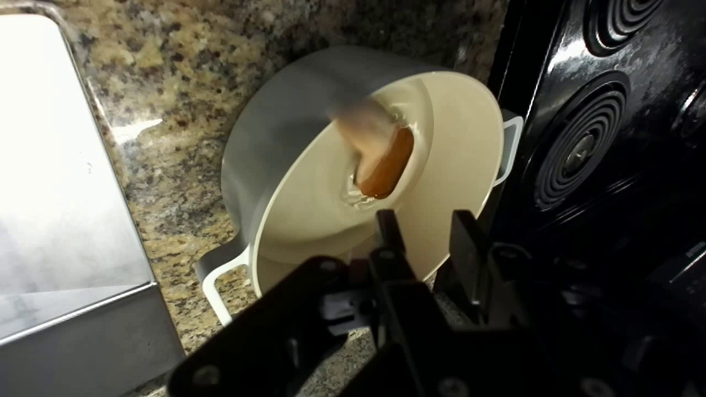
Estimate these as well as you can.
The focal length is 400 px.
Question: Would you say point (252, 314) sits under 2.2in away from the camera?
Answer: No

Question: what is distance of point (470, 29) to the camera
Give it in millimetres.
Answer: About 411mm

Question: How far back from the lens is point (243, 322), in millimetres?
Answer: About 95mm

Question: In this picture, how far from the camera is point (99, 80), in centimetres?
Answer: About 25.4cm

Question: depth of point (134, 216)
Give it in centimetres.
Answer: About 31.9cm

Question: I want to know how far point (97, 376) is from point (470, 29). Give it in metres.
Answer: About 0.554m

